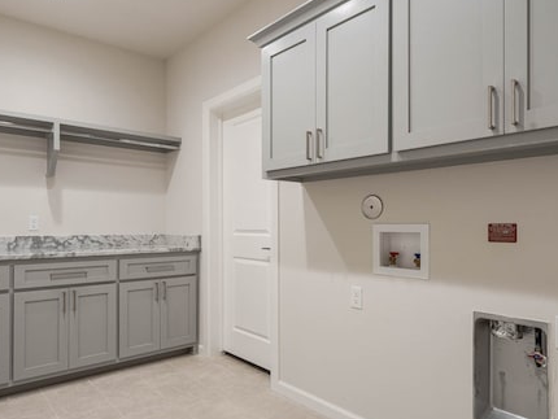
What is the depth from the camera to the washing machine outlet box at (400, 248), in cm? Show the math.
Opposite edges: (372, 251), (428, 251)
Actual span across the line of sight ≈ 27.9 cm
Apparent span = 428 - 372 = 56 px
Focal length ≈ 420 px
Depth = focal length × actual span / apparent span = 420 × 27.9 / 56 = 209.2 cm
